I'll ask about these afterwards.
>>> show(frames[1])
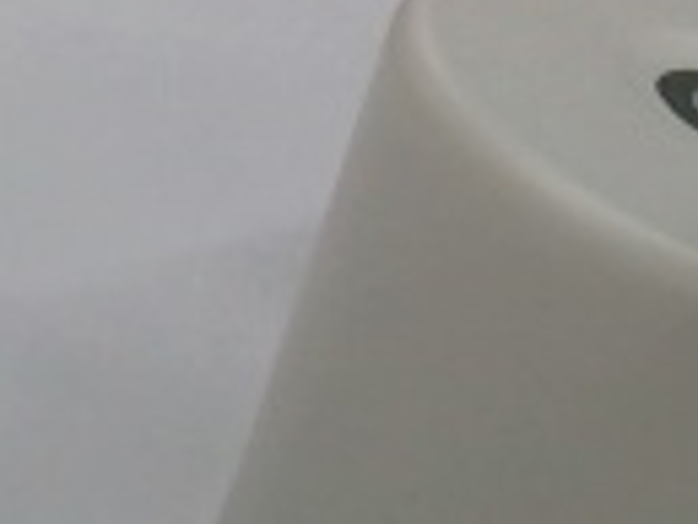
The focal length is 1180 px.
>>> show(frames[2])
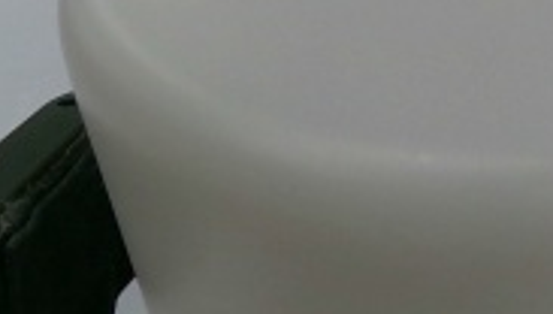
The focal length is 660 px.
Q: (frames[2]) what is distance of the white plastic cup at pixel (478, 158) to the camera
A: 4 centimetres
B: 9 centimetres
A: A: 4 centimetres
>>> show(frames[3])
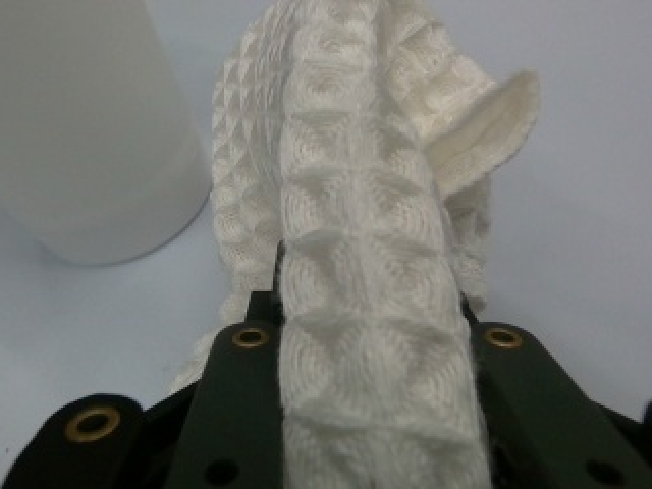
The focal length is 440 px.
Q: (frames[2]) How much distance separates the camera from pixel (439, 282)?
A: 5 centimetres
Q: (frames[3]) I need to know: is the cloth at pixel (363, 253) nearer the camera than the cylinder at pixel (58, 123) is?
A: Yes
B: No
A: A: Yes
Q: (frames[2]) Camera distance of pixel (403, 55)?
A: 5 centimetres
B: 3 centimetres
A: A: 5 centimetres
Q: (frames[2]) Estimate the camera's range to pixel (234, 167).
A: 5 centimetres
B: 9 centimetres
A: A: 5 centimetres
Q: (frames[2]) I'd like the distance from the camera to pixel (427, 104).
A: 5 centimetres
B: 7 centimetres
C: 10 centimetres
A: A: 5 centimetres
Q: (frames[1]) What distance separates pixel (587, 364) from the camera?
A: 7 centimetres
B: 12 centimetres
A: B: 12 centimetres
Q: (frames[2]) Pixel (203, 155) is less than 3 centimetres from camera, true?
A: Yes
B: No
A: B: No
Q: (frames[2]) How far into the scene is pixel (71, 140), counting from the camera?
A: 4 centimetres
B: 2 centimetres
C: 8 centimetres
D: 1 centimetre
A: C: 8 centimetres
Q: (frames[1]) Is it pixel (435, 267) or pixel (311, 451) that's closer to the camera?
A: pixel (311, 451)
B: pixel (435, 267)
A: B: pixel (435, 267)
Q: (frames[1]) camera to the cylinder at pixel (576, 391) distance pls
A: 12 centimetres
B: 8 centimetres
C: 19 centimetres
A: A: 12 centimetres
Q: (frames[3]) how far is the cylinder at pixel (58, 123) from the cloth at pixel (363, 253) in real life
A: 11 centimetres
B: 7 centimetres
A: A: 11 centimetres
